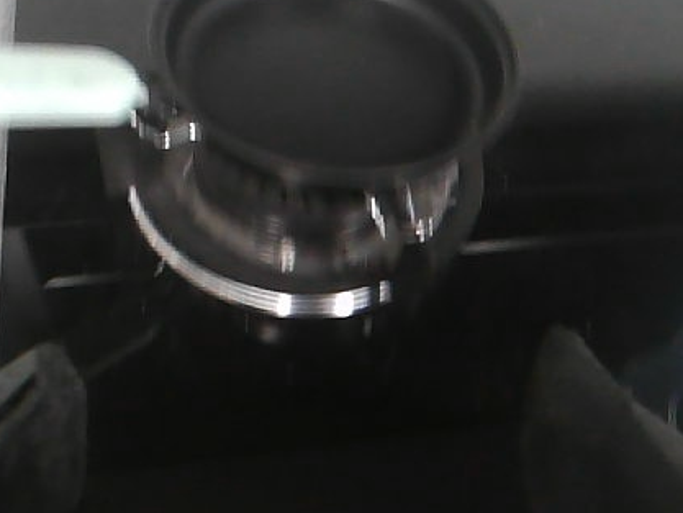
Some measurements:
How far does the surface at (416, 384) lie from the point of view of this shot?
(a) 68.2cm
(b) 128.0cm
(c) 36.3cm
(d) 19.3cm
c
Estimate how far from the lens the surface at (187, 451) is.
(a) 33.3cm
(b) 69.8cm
a
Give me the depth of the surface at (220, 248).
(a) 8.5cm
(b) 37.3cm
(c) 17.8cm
b
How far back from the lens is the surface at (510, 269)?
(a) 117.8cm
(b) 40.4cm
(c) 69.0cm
b
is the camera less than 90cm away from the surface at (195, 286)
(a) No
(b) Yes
b
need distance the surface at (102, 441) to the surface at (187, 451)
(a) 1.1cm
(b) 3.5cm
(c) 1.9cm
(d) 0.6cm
b
